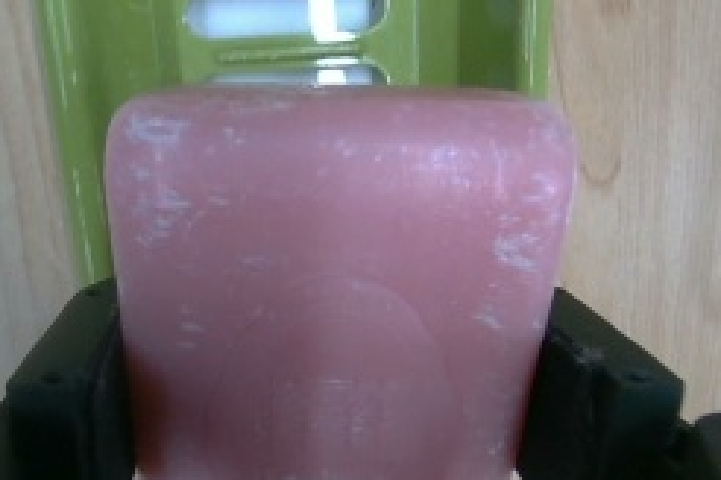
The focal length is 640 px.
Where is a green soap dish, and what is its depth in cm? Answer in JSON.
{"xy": [320, 16], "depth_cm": 13.4}
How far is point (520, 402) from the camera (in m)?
0.071
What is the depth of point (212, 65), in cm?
13.6
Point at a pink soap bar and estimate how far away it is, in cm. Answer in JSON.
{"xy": [338, 218], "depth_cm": 6.0}
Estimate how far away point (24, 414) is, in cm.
6.2
